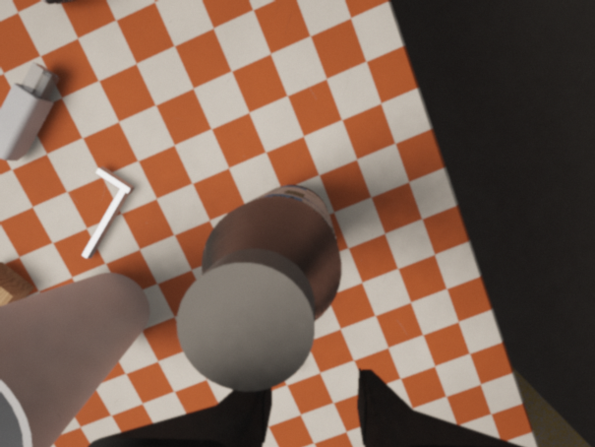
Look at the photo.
To reach point (35, 130), how far do I go left or right, up or down, forward or back?
16.6 centimeters to the left, 9.1 centimeters up, 11.1 centimeters forward.

To reach the plug, how far do I go left or right, up or down, forward or back?
16.2 centimeters to the left, 10.1 centimeters up, 10.1 centimeters forward.

To reach the hex key, how far do I go left or right, up or down, forward or back?
12.6 centimeters to the left, 4.4 centimeters up, 11.0 centimeters forward.

To reach the bottle, how far do I go left or right, up or down, forward or back?
1.1 centimeters to the left, 4.6 centimeters up, 3.3 centimeters back.

To reach point (122, 26), how far do I go left or right, up or down, forward or back?
11.1 centimeters to the left, 14.9 centimeters up, 11.6 centimeters forward.

To reach point (440, 249), how far do I go left or right, up or down, forward or back?
7.9 centimeters to the right, 1.8 centimeters up, 11.7 centimeters forward.

